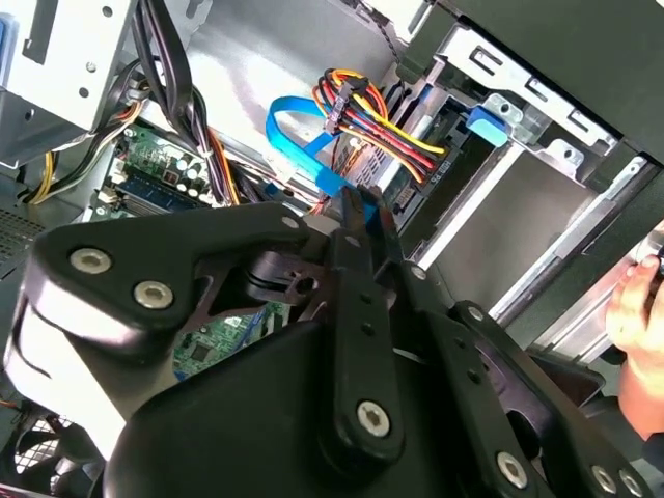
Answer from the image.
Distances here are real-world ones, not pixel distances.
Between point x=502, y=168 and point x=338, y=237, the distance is 0.10 m.
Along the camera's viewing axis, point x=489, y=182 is 0.18 m out.
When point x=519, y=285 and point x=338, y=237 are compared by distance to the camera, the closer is point x=338, y=237.
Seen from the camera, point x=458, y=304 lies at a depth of 0.12 m.
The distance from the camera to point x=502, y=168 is 0.18 m.
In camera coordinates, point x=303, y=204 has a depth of 0.29 m.
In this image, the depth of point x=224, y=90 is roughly 0.30 m.
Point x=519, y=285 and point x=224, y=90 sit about 0.24 m from each other.
